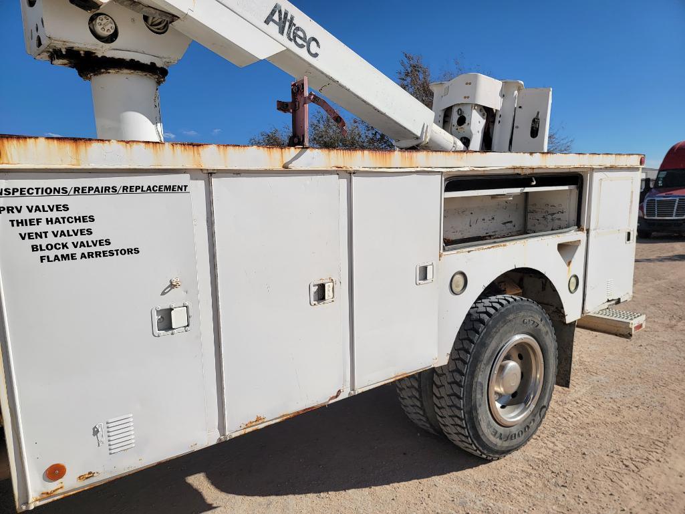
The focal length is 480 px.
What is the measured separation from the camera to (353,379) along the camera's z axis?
254cm

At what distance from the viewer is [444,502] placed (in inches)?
115

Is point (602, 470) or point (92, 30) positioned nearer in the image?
point (92, 30)

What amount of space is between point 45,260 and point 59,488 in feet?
2.74

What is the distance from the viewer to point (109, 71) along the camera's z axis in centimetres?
242

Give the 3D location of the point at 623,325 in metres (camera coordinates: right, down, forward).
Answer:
(2.37, 0.58, 4.07)

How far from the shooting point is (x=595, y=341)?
5.75 meters

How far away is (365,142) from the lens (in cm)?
1611

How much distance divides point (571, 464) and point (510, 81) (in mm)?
3163

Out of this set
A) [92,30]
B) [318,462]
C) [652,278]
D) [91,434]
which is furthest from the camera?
[652,278]

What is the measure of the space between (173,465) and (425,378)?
6.12ft

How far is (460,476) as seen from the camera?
10.5 ft

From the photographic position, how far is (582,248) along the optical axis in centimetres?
379

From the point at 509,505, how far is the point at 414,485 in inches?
23.0

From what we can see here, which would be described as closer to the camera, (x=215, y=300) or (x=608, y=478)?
(x=215, y=300)

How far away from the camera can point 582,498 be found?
115 inches

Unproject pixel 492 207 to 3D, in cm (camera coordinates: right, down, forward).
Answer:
(117, -38, 375)

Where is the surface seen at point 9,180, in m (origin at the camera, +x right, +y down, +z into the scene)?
(-1.07, -0.25, 1.56)

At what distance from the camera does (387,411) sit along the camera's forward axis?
416 cm

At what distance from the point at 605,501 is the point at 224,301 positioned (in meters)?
2.60

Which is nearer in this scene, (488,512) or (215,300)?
(215,300)

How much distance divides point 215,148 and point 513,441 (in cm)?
284

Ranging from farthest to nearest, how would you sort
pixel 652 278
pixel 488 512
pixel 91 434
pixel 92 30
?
1. pixel 652 278
2. pixel 488 512
3. pixel 92 30
4. pixel 91 434
